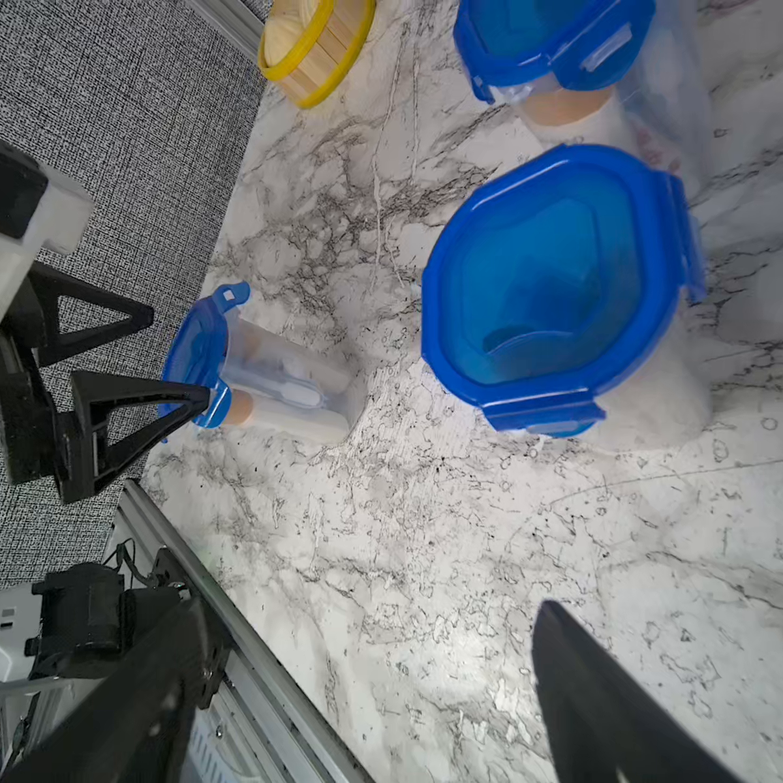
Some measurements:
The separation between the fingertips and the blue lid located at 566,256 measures 12 centimetres.
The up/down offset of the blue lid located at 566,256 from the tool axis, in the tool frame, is 6 centimetres up.
